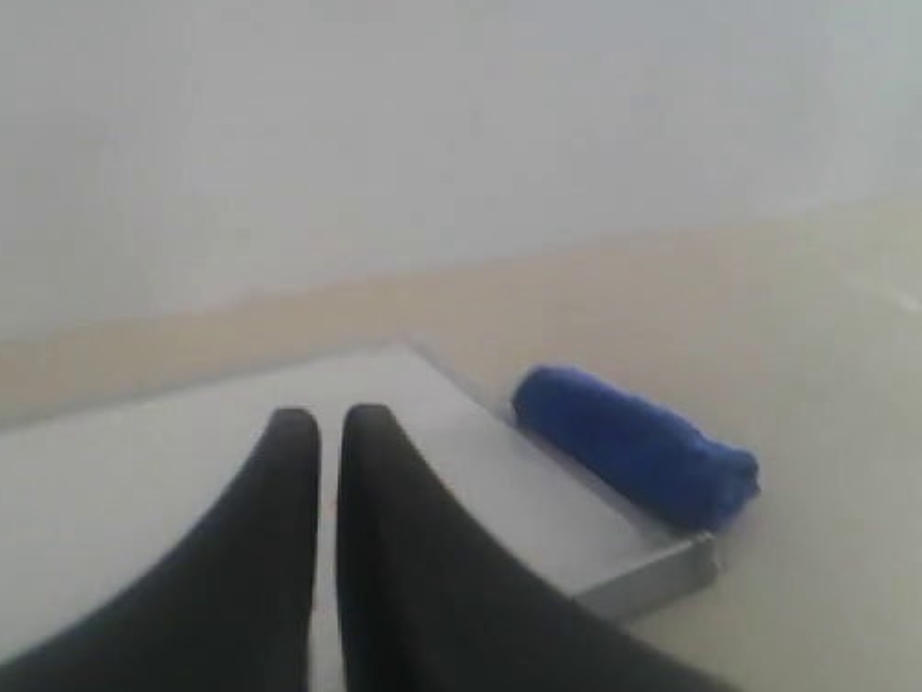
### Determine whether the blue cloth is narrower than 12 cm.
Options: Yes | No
Yes

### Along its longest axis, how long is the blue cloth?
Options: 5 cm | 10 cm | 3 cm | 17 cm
17 cm

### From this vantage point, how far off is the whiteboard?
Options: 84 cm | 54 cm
54 cm

